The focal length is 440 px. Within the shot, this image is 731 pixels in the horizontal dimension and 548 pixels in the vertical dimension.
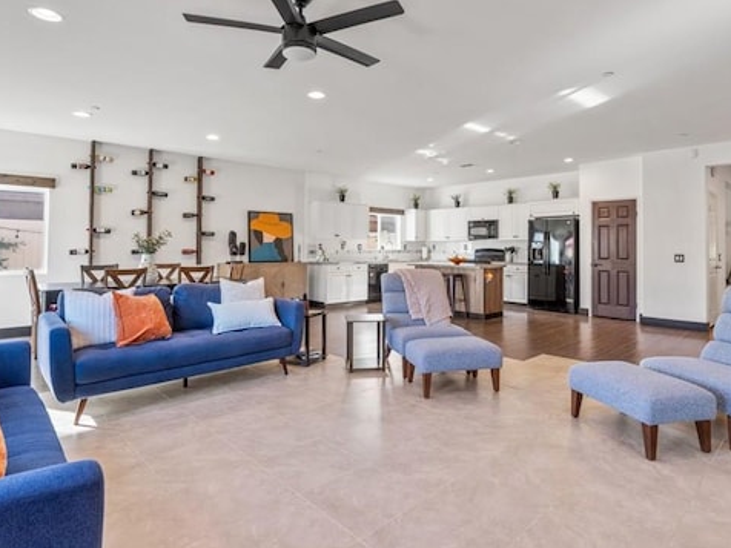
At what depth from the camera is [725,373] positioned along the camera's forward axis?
8.63 ft

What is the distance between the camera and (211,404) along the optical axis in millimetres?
3346

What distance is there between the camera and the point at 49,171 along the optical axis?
5.97 meters

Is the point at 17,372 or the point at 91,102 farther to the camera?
the point at 91,102

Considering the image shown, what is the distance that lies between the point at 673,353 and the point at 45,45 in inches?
255

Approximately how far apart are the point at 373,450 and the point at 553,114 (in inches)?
163

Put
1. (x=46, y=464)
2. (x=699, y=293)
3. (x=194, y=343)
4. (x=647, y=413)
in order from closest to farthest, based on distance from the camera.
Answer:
(x=46, y=464), (x=647, y=413), (x=194, y=343), (x=699, y=293)

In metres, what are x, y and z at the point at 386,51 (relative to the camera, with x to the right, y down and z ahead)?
(0.16, -1.70, 3.39)

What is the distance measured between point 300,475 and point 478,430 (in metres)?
1.18

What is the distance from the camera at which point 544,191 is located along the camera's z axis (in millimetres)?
8834

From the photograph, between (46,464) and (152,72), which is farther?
(152,72)

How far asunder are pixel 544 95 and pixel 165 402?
4.35m

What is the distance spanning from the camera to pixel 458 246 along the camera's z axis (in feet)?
33.7

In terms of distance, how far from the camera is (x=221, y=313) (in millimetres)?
3831

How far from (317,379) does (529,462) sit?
2.03 m

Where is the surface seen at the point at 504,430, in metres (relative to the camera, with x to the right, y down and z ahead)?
(0.89, 1.00, 2.80)

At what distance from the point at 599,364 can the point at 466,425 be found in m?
1.00

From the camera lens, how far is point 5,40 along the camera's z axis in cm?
329

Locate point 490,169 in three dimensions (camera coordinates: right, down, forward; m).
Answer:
(2.35, -1.94, 8.22)

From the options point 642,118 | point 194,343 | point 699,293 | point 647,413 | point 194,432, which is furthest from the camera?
point 699,293

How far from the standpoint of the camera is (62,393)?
114 inches

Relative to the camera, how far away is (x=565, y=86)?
4.06 metres

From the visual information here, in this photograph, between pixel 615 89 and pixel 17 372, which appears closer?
pixel 17 372
